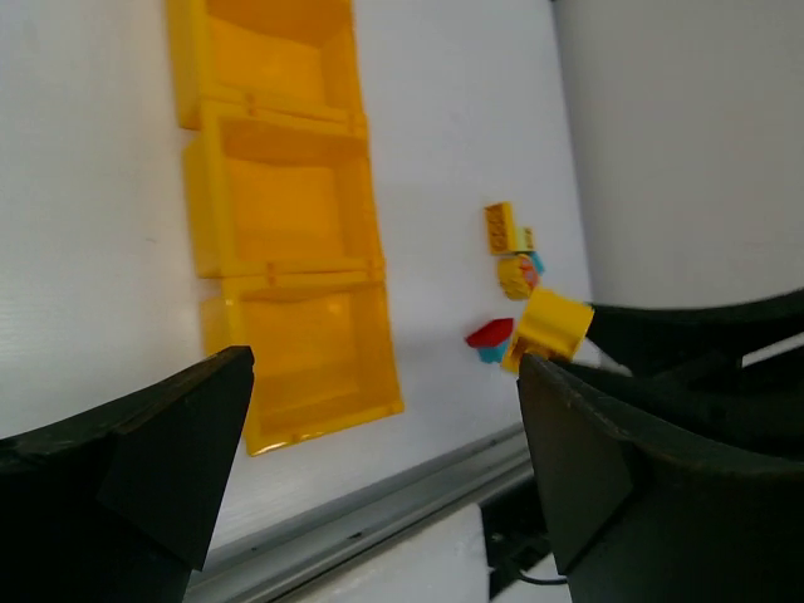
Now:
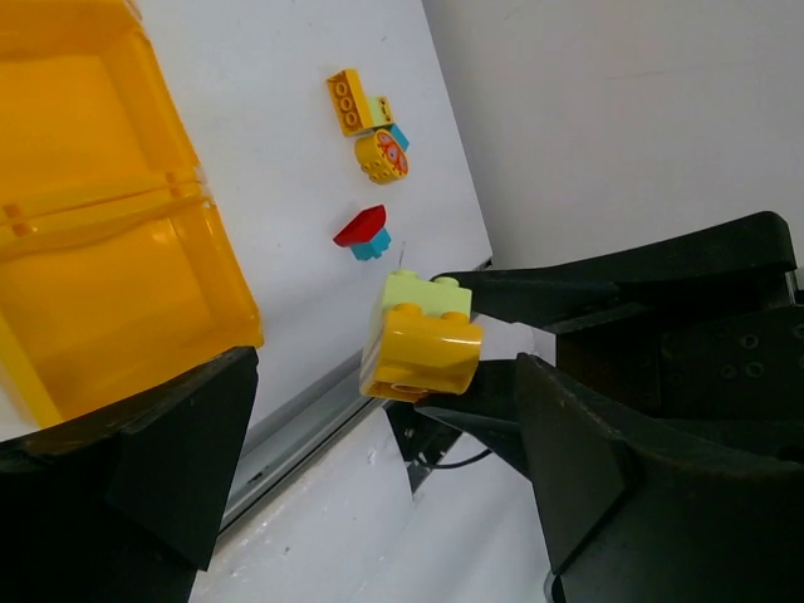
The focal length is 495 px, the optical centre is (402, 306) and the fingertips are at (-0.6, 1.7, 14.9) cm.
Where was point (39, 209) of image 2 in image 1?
[284, 269]
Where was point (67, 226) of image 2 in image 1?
[297, 285]
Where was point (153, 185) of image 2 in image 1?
[356, 266]
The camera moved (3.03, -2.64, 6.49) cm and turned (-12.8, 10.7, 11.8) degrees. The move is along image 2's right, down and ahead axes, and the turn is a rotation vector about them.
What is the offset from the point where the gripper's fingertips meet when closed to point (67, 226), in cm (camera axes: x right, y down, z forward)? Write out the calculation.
Match in image 1: (297, 285)
Lens distortion: small
Without the rotation = (297, 285) rotated by (12.8, -10.7, -11.8) degrees = (176, 201)
Parallax in x = 176 - 67 = 109 px
Pixels from centre = 176 - 402 = -226 px
Depth = (focal length · move right - pixels from centre · move ahead) / parallax = (495 · 3.03 - (-226) · 6.49) / 109 = (1499.85 - (-1466.74)) / 109 = 2966.59 / 109 = 27.2 cm
Right of the camera ≈ -18.7 cm
Down from the camera ≈ -4.4 cm
Offset = (right, down, depth) - fingertips = (-18.7, -4.4, 27.2) - (-0.6, 1.7, 14.9) = (-18.1, -6.1, 12.3) cm
Between the fingers? no
